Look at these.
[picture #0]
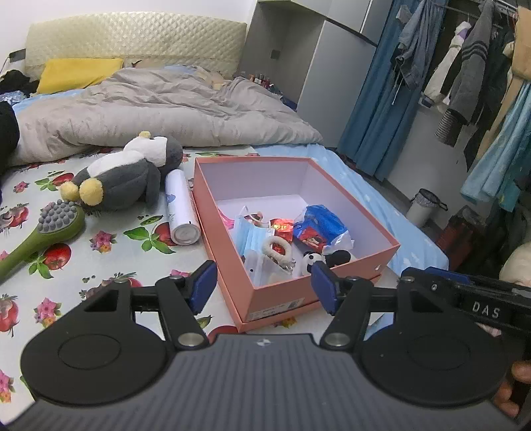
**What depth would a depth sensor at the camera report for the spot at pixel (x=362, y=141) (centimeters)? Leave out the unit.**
234.8

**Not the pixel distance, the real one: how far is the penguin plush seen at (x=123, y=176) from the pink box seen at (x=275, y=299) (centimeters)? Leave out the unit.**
34.5

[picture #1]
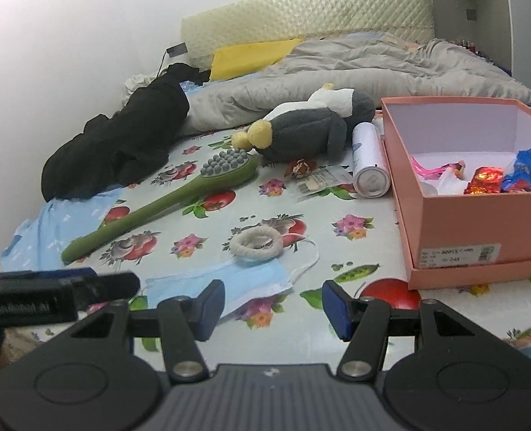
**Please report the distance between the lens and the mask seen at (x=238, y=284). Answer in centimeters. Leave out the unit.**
34.6

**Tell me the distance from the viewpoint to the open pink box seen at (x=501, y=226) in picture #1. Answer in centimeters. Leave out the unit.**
20.2

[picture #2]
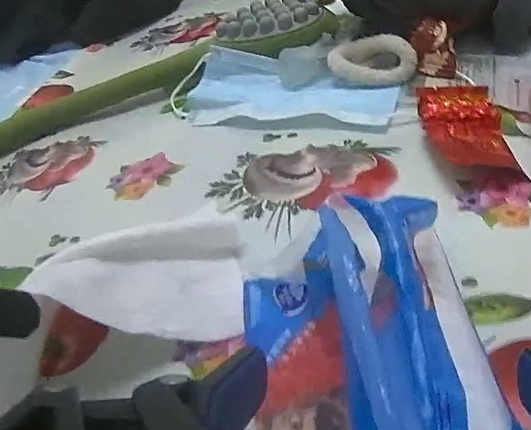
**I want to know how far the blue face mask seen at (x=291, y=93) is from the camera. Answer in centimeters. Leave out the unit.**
43.0

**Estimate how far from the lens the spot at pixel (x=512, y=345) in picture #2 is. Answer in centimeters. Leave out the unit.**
20.8

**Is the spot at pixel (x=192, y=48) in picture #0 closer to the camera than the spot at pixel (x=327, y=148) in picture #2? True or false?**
False.

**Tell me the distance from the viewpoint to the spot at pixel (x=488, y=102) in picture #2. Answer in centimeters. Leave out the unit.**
34.1

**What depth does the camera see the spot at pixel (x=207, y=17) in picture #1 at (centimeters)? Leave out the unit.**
170.7

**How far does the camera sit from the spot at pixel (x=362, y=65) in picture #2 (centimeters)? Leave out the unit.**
41.6

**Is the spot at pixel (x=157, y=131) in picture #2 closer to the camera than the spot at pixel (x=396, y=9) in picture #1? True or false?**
True.

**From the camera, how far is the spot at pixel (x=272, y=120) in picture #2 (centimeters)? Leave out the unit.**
40.6

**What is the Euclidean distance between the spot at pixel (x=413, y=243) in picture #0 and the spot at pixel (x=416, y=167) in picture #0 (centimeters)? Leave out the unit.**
174.9

